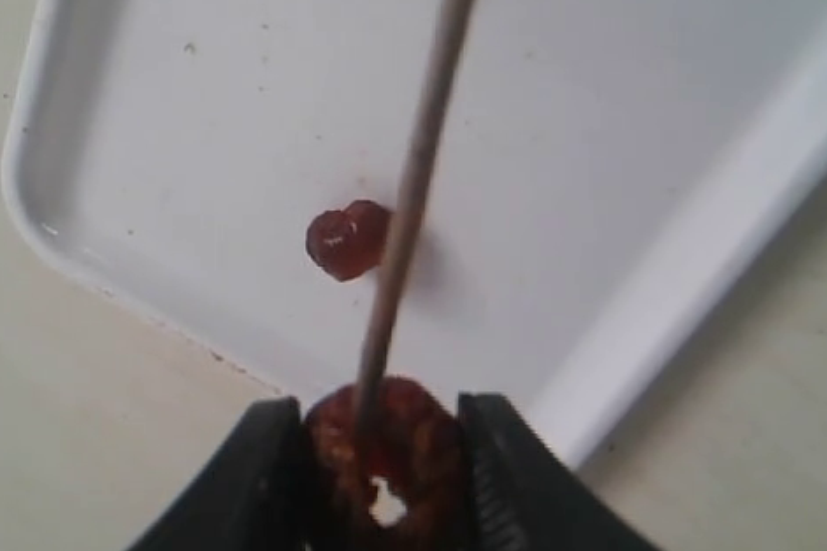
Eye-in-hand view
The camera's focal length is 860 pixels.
The up/down move of the end effector in its own frame that lines it up with the skewer located at column 434, row 113 is 2.3 cm up.
Measured against the claw, the tray located at column 632, row 60 lies right.
In the left-right direction, the small date located at column 346, row 241 is displaced from the claw by 0.7 cm to the left.
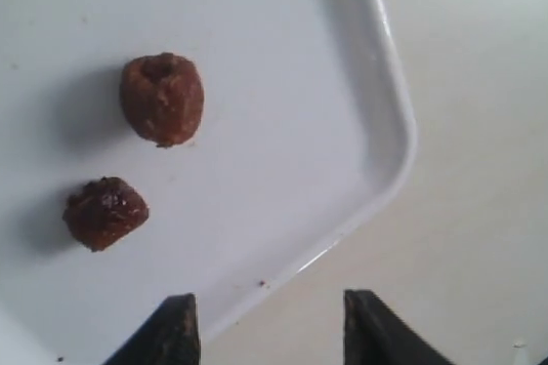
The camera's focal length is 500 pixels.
The up/down move of the end effector in its own frame that lines it up with the tray located at column 393, row 95 is 3.6 cm up.
Measured against the claw, the tray located at column 393, row 95 lies right.
